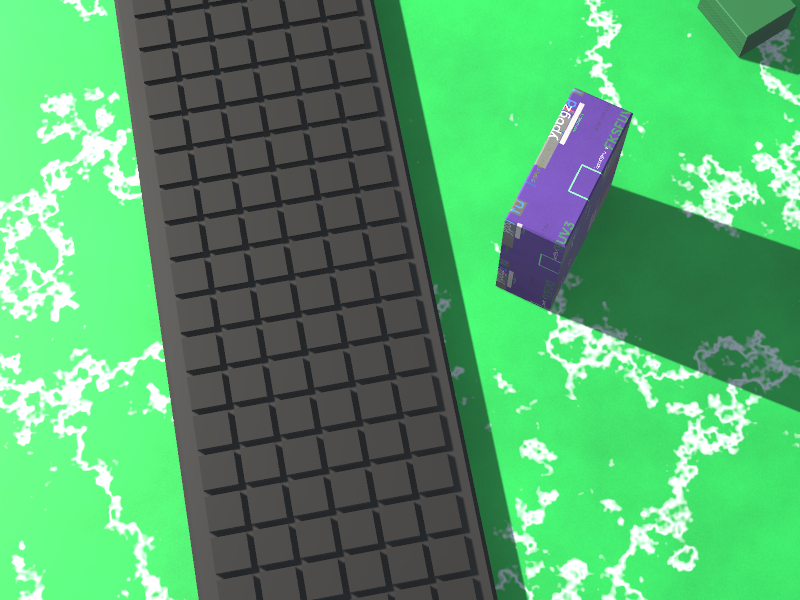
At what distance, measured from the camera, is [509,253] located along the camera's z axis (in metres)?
0.67

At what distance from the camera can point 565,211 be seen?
2.079 ft

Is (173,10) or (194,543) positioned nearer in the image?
(194,543)

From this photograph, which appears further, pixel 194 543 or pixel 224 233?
pixel 224 233

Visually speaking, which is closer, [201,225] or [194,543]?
[194,543]

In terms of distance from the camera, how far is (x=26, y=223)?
0.73m

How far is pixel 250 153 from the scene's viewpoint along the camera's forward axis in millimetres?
720

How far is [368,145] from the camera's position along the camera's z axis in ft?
2.36

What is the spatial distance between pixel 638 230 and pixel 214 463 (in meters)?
0.23

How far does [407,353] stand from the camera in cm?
68.6

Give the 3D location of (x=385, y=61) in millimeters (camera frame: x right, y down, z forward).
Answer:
(-7, -119, 740)

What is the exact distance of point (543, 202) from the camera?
2.084 feet

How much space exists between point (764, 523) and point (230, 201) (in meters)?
0.29

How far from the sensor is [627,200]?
728mm

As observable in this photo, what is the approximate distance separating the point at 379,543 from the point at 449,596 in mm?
39

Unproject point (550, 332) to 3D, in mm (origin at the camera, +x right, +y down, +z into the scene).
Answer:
(72, 16, 706)

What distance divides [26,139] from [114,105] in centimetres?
4.7

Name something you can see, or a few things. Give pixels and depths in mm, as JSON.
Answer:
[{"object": "keyboard", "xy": [297, 307], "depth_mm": 697}]
